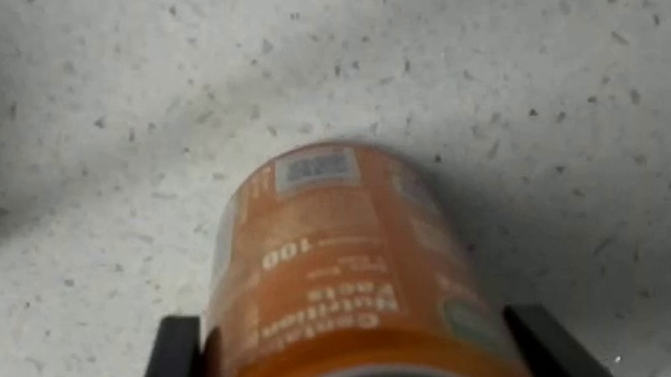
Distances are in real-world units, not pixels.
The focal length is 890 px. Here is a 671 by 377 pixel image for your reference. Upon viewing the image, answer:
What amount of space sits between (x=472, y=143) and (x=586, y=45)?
0.103 ft

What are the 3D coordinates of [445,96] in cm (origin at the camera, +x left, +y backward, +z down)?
(-2.4, -21.2, -2.1)

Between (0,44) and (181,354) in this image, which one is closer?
(181,354)

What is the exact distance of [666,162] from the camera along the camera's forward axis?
220 mm

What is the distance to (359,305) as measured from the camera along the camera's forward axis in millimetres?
138

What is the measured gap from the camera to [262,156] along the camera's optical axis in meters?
0.21

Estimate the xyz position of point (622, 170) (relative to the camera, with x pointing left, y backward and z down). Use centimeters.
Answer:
(-6.5, -22.0, -0.3)

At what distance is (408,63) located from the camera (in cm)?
20.9

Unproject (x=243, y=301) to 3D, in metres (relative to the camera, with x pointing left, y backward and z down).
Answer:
(0.016, -0.154, 0.020)

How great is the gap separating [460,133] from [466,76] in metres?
0.01

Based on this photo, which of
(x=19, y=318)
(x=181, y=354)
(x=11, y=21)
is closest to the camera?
(x=181, y=354)

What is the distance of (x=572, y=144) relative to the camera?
0.22m

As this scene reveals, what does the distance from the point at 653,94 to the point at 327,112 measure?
72 millimetres

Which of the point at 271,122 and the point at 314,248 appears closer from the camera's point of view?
the point at 314,248

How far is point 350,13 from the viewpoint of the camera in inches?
8.06

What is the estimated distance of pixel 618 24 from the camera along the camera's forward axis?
20.9 centimetres

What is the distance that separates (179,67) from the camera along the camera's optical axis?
206 millimetres

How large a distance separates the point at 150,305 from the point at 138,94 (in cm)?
5.5

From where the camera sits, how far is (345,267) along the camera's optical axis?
14.9cm

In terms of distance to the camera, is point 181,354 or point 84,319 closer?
point 181,354

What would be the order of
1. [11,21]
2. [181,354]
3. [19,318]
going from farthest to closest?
[19,318] > [11,21] > [181,354]

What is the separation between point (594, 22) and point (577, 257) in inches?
2.19

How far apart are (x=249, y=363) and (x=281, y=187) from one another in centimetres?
5.9
